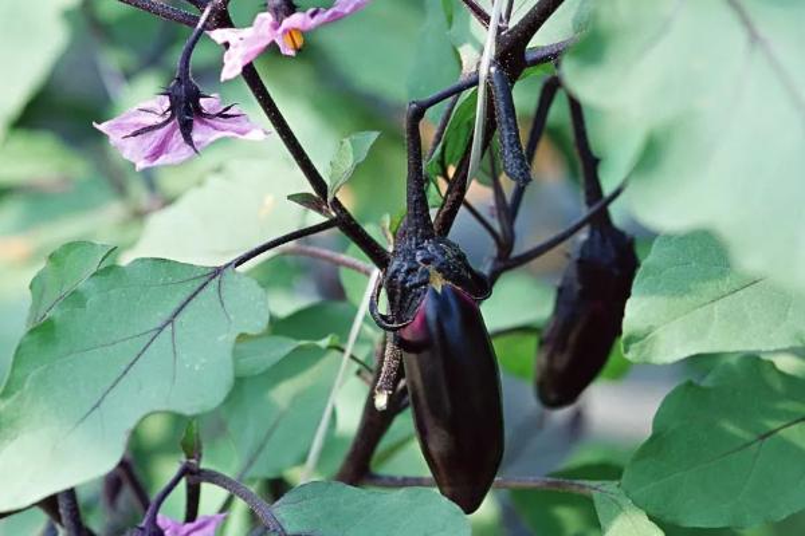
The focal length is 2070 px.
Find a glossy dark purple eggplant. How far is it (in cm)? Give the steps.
Position in the image: (454, 393)
Edges: (440, 288), (472, 511)
Span in pixels = √((472 - 440)² + (511 - 288)²) = 225 px
True span ≈ 8.6 cm
Depth = focal length × true span / span in pixels = 2070 × 8.6 / 225 = 79.1 cm
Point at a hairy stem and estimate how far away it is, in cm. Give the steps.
Position in the image: (586, 162)
Edges: (570, 95), (601, 224)
Span in pixels = √((601 - 570)² + (224 - 95)²) = 133 px
True span ≈ 6.3 cm
Depth = focal length × true span / span in pixels = 2070 × 6.3 / 133 = 98.1 cm
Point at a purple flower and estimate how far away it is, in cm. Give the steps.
Position in the image: (176, 126)
Edges: (103, 133), (244, 115)
Span in pixels = √((244 - 103)² + (133 - 115)²) = 142 px
True span ≈ 5.7 cm
Depth = focal length × true span / span in pixels = 2070 × 5.7 / 142 = 83.1 cm
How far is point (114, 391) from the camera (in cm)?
80.2
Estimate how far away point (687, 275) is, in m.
0.849
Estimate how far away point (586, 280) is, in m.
0.993
